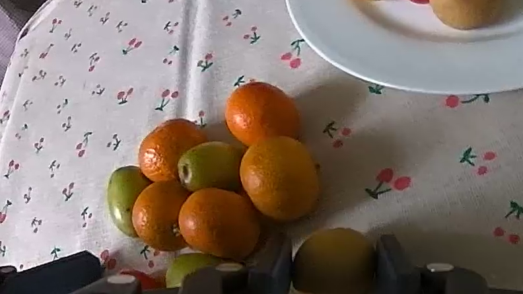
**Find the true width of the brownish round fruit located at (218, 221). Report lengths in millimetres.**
32

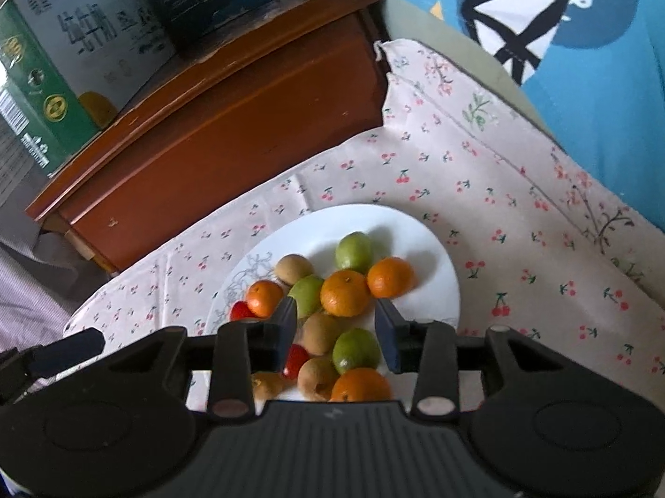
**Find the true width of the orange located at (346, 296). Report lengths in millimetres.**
33

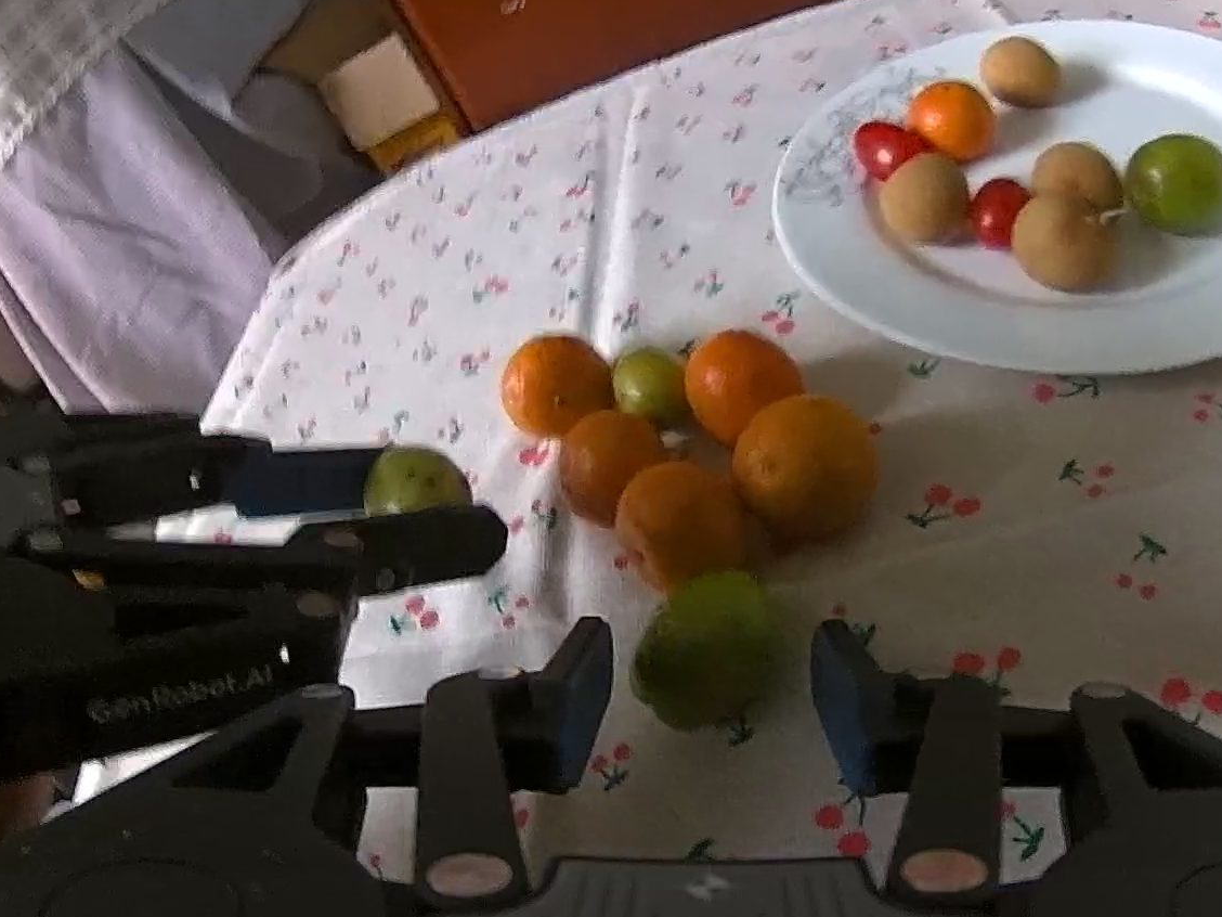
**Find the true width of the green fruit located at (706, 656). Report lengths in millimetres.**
32

